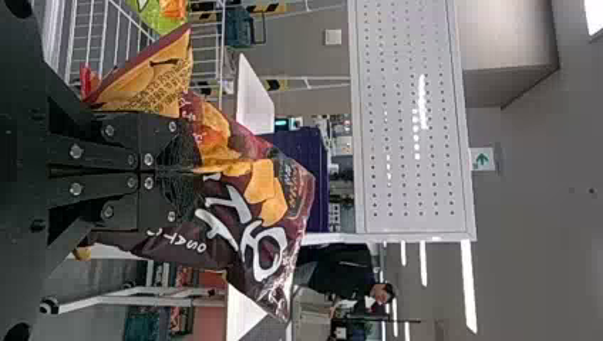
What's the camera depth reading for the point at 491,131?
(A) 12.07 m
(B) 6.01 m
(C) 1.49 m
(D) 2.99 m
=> (D)
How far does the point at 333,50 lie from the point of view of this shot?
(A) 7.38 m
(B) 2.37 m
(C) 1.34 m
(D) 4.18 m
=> (B)
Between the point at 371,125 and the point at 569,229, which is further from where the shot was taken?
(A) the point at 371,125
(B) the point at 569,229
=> (B)
